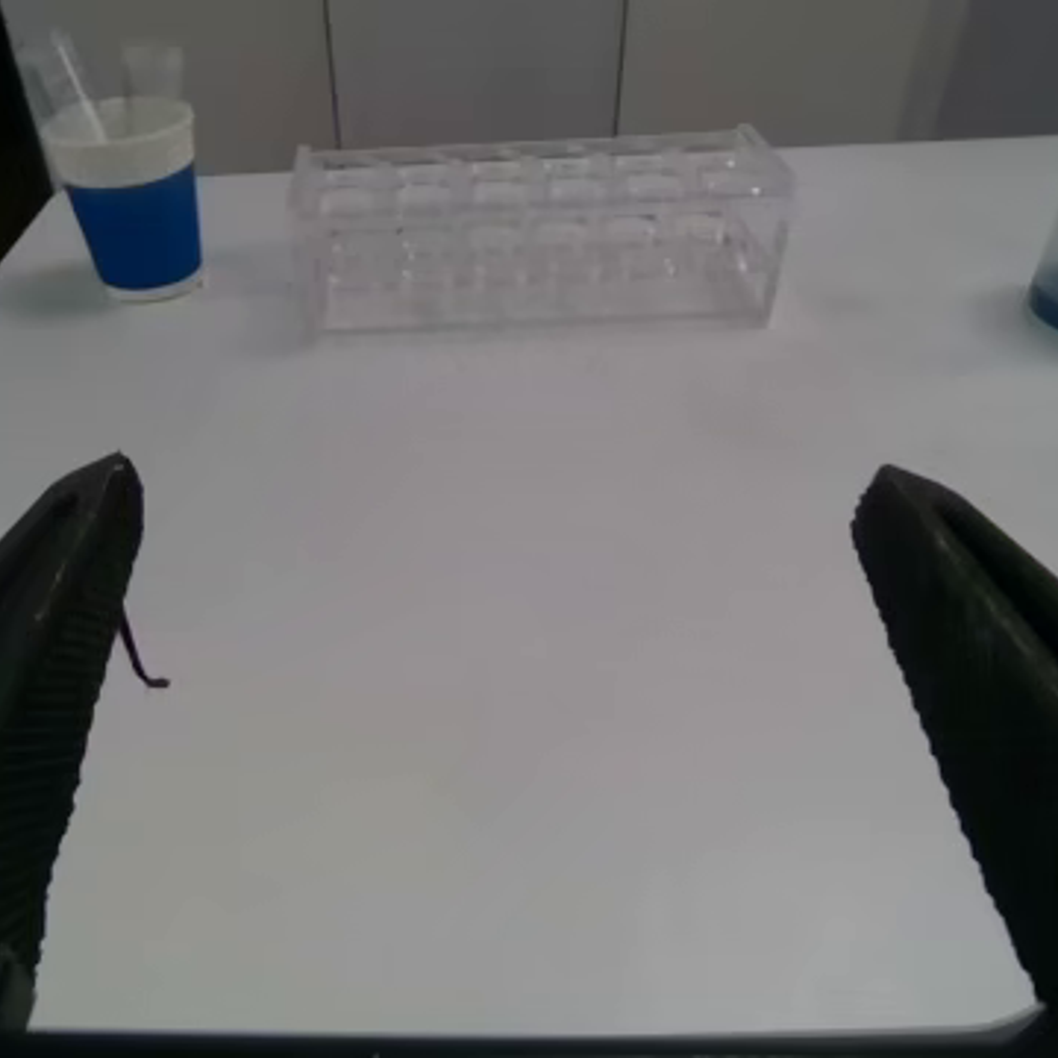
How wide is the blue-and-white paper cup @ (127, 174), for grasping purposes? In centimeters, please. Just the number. 6.3
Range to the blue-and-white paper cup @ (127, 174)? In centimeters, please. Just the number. 48.2
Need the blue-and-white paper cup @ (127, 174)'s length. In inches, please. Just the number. 4.1
